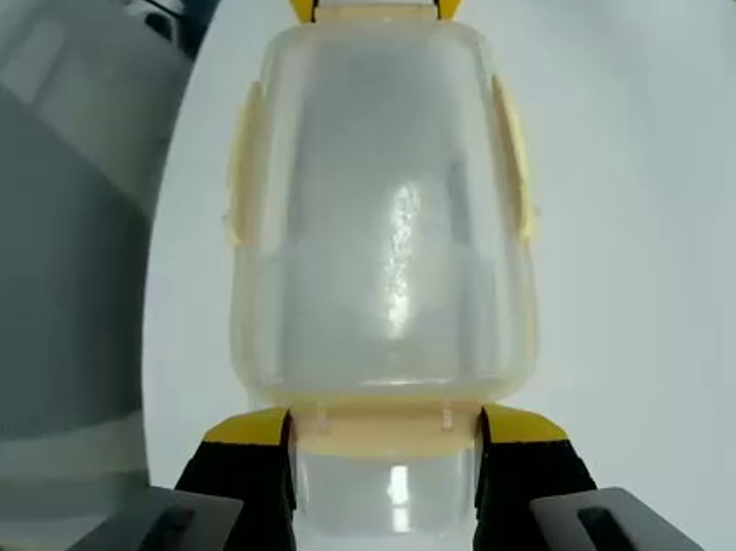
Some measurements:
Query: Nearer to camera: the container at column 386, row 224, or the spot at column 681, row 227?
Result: The container at column 386, row 224 is the nearer one.
